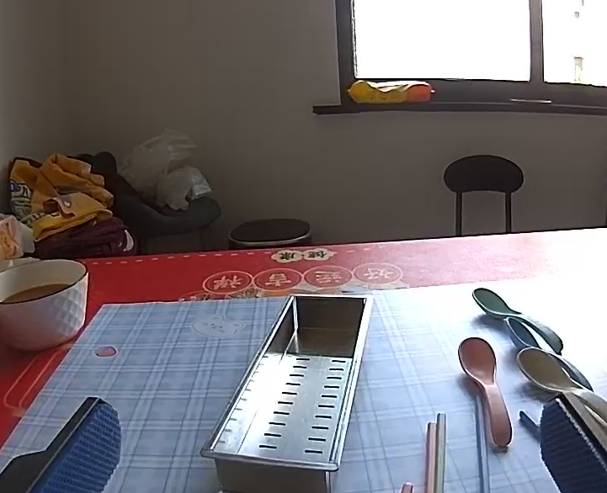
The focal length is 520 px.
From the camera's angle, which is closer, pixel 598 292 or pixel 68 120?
pixel 598 292

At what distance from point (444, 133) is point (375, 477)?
1.35 metres

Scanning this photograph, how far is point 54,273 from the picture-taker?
65.1 centimetres

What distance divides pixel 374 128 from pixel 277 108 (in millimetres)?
298

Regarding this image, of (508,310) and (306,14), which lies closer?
(508,310)

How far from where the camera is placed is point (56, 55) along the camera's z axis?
54.00 inches

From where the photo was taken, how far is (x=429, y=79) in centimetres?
162.9

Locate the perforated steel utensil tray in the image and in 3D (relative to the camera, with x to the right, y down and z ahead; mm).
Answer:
(296, 394), at (-7, 138, 473)

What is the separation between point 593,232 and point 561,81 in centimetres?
104.3

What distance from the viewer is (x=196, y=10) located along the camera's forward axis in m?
1.43

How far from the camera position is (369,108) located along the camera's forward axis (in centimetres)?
150.7

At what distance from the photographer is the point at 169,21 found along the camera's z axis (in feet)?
4.70

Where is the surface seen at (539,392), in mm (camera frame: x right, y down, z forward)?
(219, 137, 435)

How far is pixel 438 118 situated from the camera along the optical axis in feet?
5.02

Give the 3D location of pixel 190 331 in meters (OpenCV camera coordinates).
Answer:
(-0.136, 0.101, 0.609)

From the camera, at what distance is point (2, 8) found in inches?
41.32

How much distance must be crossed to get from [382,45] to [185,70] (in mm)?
639
